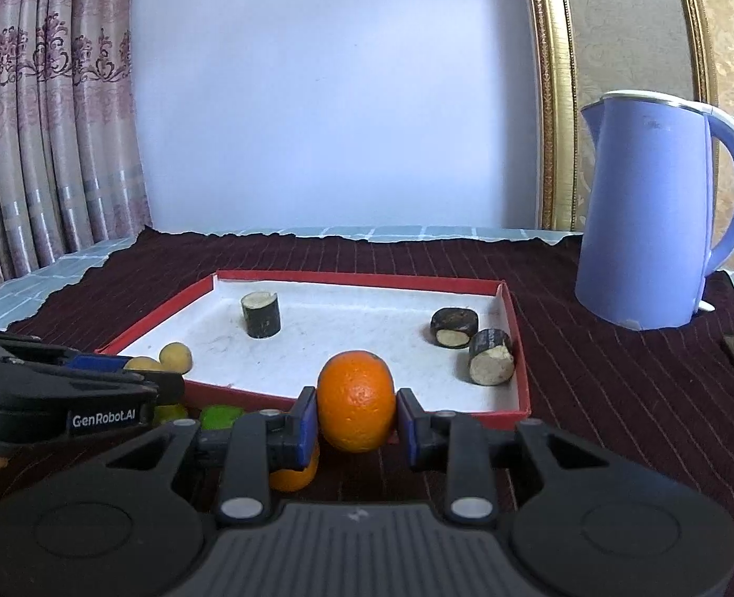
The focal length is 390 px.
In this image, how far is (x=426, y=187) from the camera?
912 mm

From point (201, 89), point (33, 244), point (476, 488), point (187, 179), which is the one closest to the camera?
point (476, 488)

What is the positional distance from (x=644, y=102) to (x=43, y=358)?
494 millimetres

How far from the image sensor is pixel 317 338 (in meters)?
0.352

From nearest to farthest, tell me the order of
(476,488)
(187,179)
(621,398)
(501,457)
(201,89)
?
(476,488), (501,457), (621,398), (201,89), (187,179)

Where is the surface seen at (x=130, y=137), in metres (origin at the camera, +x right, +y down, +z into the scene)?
(-0.819, -0.564, 1.101)

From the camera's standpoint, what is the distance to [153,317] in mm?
343

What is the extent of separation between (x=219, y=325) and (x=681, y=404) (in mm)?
427

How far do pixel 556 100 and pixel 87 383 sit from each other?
812 mm

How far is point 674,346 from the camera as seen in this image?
27.9 centimetres

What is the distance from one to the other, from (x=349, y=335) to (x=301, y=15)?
0.904 m

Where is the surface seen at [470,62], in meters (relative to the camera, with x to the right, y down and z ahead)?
(0.236, -0.532, 0.749)

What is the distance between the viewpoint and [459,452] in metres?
0.076

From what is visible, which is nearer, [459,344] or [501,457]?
[501,457]

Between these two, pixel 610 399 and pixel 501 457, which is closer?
pixel 501 457

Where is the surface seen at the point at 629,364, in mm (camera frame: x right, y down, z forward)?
(221, 55, 273)

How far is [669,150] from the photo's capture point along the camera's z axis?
0.858ft

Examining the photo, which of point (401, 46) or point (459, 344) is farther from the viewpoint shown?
point (401, 46)

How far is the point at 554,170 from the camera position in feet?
2.257

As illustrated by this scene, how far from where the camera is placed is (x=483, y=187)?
2.837 ft

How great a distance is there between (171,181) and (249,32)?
55.2 cm

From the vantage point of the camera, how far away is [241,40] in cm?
88.2

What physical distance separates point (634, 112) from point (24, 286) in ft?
3.326
